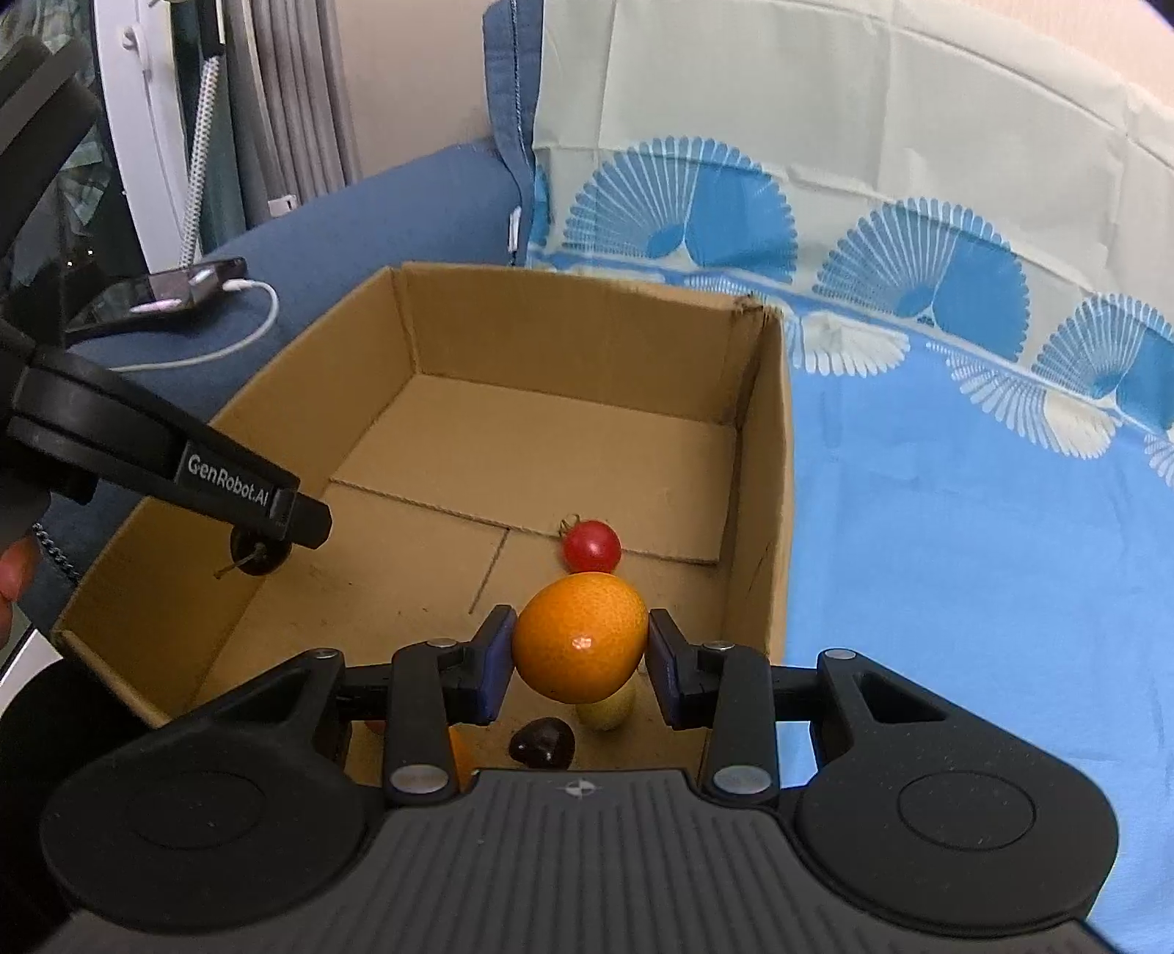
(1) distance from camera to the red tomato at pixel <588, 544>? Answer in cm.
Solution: The red tomato at pixel <588, 544> has a depth from the camera of 29.3 cm.
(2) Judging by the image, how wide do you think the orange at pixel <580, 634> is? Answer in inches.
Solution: The true width of the orange at pixel <580, 634> is 1.2 in.
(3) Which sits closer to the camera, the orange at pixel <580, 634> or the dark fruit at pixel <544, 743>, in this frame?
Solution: Of the two, the orange at pixel <580, 634> and the dark fruit at pixel <544, 743>, the one nearest the camera is the orange.
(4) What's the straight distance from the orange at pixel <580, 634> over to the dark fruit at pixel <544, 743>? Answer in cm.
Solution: From the orange at pixel <580, 634> to the dark fruit at pixel <544, 743> it is 11.9 cm.
